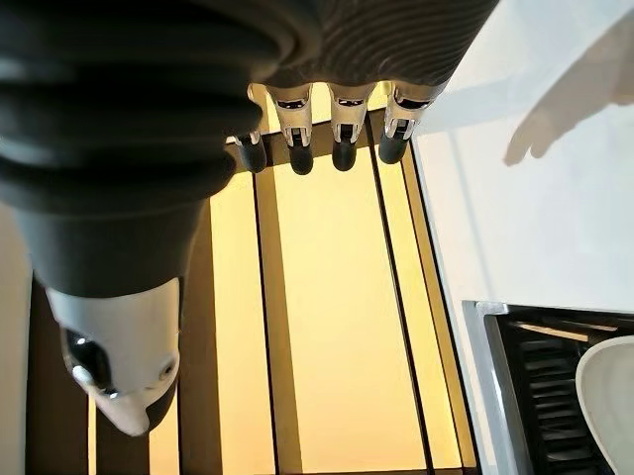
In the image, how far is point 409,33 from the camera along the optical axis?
74 mm

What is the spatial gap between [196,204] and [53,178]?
2.3cm

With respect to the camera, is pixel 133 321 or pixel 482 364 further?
pixel 482 364

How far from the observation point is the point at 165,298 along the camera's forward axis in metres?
0.069

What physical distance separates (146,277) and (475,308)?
0.443m

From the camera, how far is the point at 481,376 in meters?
0.402

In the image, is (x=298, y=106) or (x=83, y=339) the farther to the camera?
(x=298, y=106)

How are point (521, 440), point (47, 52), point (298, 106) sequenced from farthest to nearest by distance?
point (521, 440)
point (298, 106)
point (47, 52)

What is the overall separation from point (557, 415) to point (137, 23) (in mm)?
475

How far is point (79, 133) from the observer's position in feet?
0.156

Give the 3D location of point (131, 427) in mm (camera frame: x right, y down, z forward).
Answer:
(-43, 44, 78)

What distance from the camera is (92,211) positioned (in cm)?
5.2

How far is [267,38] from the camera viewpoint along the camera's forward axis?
0.186 ft

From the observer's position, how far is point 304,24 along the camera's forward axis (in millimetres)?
61

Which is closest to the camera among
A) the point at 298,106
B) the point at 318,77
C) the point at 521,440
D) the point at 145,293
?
the point at 145,293

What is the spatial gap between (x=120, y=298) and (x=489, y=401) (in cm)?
45.6

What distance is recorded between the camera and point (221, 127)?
61mm

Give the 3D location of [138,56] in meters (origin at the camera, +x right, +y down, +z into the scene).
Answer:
(-0.024, -0.029, 0.046)

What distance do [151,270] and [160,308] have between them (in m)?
0.010

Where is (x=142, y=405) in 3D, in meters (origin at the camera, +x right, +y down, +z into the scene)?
(-0.039, 0.037, 0.077)

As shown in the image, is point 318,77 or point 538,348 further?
point 538,348

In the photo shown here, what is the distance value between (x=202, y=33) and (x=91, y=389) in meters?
0.075

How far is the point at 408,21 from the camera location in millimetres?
71
